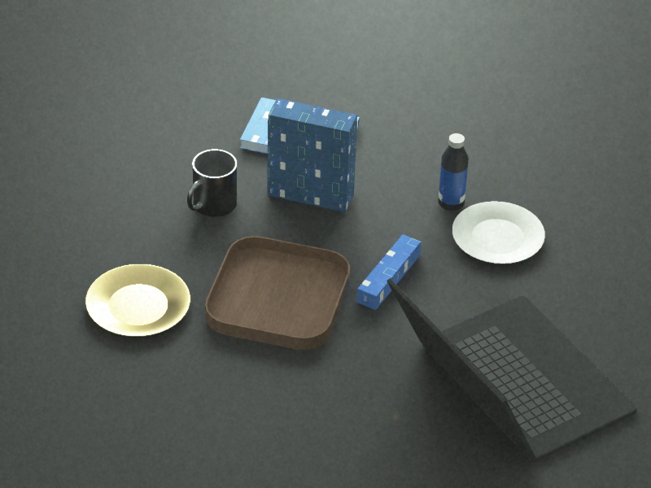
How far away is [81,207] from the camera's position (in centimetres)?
431.9

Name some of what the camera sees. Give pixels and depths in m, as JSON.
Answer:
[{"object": "mug", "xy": [213, 183], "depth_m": 4.251}, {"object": "plate", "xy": [498, 232], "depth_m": 4.291}]

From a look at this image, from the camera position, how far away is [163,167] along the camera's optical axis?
173.89 inches

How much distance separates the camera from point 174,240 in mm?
4256

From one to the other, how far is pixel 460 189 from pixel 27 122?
913 mm

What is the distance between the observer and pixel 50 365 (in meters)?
3.997

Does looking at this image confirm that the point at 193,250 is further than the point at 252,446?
Yes

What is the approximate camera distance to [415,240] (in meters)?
4.219

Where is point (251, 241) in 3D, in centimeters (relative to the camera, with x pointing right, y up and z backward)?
(-14.4, 0.4, -423.0)

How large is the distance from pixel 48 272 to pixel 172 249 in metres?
0.244

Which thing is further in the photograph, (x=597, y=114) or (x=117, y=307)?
(x=597, y=114)

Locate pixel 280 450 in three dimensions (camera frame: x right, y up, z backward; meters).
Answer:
(-0.079, -0.364, -3.856)

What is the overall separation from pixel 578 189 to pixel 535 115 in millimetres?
246

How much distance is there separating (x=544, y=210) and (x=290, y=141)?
528 millimetres

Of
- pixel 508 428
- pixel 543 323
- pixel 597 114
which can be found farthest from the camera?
pixel 597 114

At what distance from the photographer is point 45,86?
15.090ft

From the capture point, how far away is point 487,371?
399.6 cm

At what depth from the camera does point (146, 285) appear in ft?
13.631
